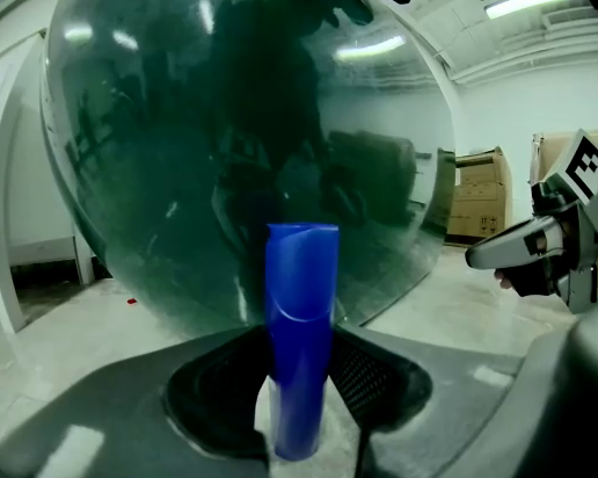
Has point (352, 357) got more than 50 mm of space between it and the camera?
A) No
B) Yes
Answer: B
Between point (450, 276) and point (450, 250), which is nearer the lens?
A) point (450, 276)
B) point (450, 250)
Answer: A
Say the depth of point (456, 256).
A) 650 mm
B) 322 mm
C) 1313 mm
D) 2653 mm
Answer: A
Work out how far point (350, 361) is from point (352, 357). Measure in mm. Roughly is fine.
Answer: 4 mm
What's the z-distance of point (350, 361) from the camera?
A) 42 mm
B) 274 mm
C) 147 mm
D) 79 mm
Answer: D
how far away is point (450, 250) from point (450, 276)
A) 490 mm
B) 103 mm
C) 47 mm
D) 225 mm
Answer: A
